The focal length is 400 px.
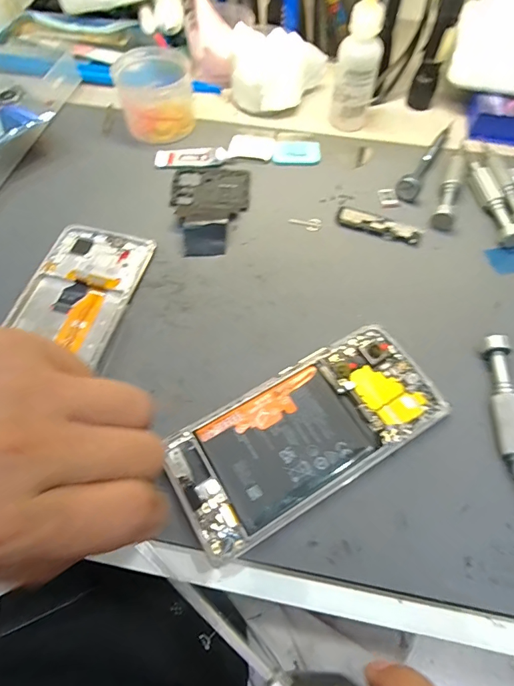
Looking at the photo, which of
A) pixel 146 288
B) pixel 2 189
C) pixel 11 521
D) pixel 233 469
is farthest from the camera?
pixel 2 189

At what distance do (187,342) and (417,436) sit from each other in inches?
5.96

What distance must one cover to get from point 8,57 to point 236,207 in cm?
33.1

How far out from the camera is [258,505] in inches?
8.28

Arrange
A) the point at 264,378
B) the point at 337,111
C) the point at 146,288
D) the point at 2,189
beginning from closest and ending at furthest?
the point at 264,378 → the point at 146,288 → the point at 2,189 → the point at 337,111

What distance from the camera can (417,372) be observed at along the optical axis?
0.25 metres

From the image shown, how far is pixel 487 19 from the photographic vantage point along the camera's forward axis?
37.1 centimetres

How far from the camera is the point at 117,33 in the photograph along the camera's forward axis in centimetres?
43.6

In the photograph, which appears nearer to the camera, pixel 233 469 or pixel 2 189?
pixel 233 469

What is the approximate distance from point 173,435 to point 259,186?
0.698 feet

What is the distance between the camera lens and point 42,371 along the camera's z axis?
0.436 ft

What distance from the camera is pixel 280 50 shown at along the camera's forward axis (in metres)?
0.35

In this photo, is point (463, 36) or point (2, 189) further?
point (463, 36)

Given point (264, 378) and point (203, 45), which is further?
point (203, 45)

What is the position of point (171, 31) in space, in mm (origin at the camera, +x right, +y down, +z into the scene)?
(-85, -310, 401)

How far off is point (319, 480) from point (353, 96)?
1.044ft

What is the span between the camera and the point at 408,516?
21.3 centimetres

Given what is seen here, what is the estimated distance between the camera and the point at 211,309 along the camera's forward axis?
275 millimetres

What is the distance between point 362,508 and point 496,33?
0.44 m

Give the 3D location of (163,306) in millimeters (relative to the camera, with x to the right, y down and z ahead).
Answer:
(-65, -25, 276)

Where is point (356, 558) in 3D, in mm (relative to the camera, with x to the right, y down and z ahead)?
(51, 110, 205)

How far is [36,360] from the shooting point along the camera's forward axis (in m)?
0.13

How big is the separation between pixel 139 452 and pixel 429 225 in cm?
27.5
